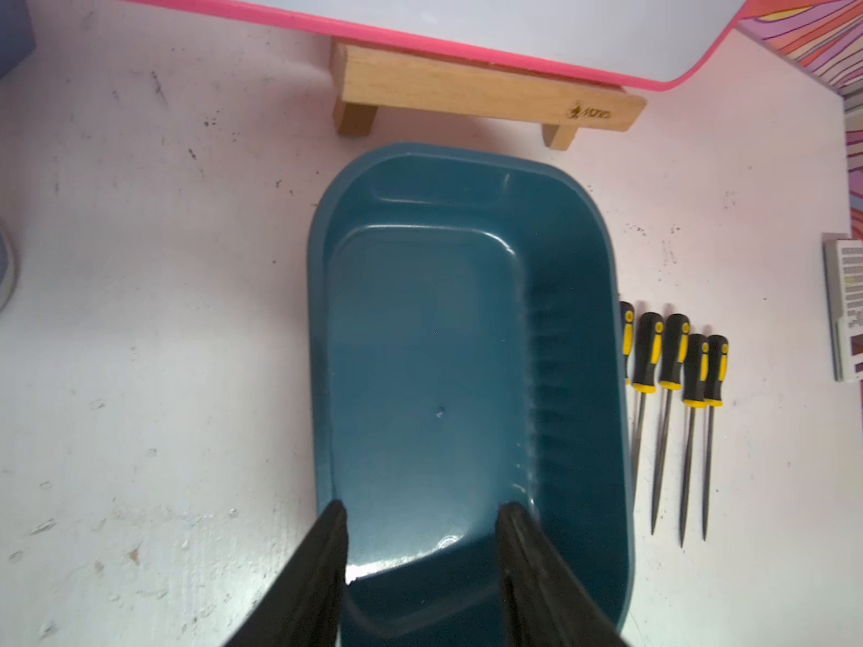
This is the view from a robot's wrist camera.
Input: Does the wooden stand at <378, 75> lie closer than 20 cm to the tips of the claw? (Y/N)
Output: Y
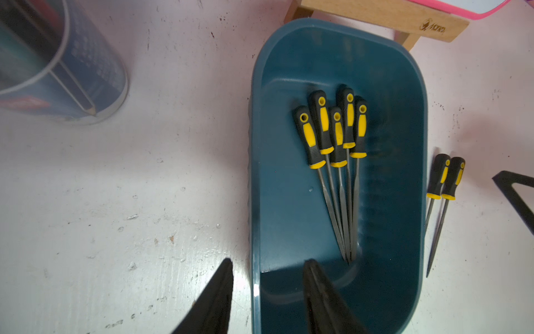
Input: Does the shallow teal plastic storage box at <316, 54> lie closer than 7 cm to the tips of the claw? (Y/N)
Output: N
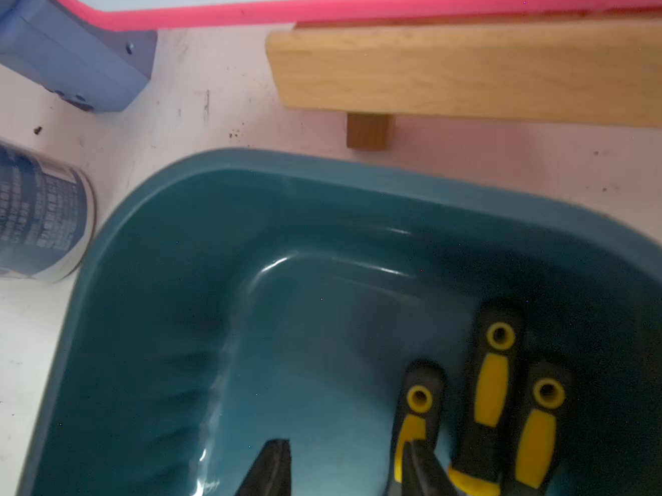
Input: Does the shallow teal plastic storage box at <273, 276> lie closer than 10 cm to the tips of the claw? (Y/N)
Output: Y
